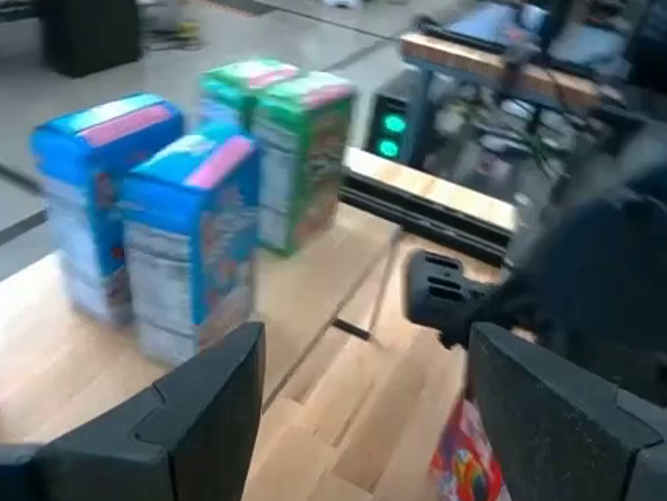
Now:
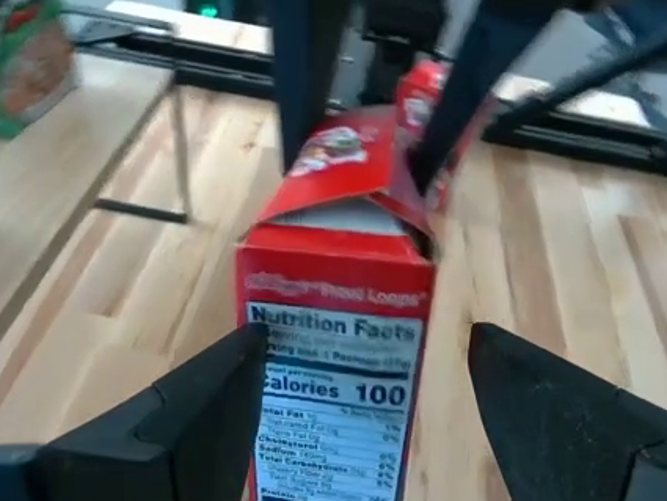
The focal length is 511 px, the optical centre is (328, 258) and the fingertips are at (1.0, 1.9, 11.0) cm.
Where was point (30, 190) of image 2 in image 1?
[298, 301]
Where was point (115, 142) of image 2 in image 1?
[356, 276]
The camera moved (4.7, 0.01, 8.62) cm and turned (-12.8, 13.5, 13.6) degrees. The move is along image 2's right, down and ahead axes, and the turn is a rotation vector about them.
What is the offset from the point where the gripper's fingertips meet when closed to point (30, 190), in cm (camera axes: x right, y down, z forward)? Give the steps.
Match in image 1: (298, 301)
Lens distortion: small
Corrected for the turn = (298, 301) rotated by (12.8, -13.5, -13.6) degrees = (171, 207)
Shift in x = 171 - 30 = 141 px
Pixels from centre = 171 - 328 = -157 px
Depth = (focal length * move right - pixels from centre * move ahead) / shift = (511 * 4.7 - (-157) * 8.62) / 141 = (2401.7 - (-1353.34)) / 141 = 3755.04 / 141 = 26.6 cm
Right of the camera ~ -15.7 cm
Down from the camera ~ -3.6 cm
Offset = (right, down, depth) - fingertips = (-15.7, -3.6, 26.6) - (1.0, 1.9, 11.0) = (-16.7, -5.5, 15.6) cm
Would closing now pinch that exact spot? no
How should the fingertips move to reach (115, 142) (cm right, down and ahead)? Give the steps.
Match in image 1: (356, 276)
Lens distortion: small
Corrected for the turn = (356, 276) rotated by (12.8, -13.5, -13.6) degrees = (224, 168)
Shift in x = 224 - 115 = 109 px
Pixels from centre = 224 - 328 = -104 px
Depth = (focal length * move right - pixels from centre * move ahead) / shift = (511 * 4.7 - (-104) * 8.62) / 109 = (2401.7 - (-896.48)) / 109 = 3298.18 / 109 = 30.3 cm
Right of the camera = (x - centre x) * depth / focal length = (115 - 328) * 30.3 / 511 = -12.6 cm
Down from the camera = (y - centre y) * depth / focal length = (142 - 258) * 30.3 / 511 = -6.9 cm
Offset = (right, down, depth) - fingertips = (-12.6, -6.9, 30.3) - (1.0, 1.9, 11.0) = (-13.6, -8.8, 19.3) cm
Would closing now pinch that exact spot? no
